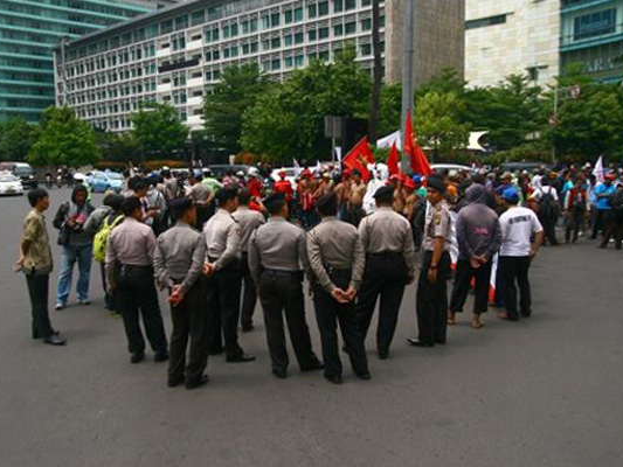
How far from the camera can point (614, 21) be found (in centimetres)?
5371

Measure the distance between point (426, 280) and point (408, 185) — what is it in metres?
5.24

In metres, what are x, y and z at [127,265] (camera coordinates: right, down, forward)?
(-1.87, 0.33, 6.17)

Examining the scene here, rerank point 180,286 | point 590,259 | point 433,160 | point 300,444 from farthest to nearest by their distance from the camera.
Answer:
point 433,160
point 590,259
point 180,286
point 300,444

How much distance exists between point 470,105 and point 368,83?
1243 cm

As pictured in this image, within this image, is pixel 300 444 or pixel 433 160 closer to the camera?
pixel 300 444

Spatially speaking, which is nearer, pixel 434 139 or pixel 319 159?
pixel 434 139

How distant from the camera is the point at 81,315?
845 centimetres

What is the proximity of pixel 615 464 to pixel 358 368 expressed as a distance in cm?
238

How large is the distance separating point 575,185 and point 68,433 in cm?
1415

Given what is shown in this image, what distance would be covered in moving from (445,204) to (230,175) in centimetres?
1073

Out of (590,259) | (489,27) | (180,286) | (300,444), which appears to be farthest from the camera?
(489,27)

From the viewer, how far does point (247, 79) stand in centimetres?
6441

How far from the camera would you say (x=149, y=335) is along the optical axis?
6380mm

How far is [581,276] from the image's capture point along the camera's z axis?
35.8 ft

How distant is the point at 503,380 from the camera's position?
578cm

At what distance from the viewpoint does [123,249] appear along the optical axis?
615 cm

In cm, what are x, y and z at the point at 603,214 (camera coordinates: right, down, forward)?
(753, -50, 1549)

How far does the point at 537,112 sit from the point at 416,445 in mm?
47779

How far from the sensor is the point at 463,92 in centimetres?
5022

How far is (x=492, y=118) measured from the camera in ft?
157

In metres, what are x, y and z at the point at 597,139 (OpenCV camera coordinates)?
(14.94, -4.91, 31.36)

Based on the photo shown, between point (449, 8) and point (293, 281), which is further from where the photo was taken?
point (449, 8)
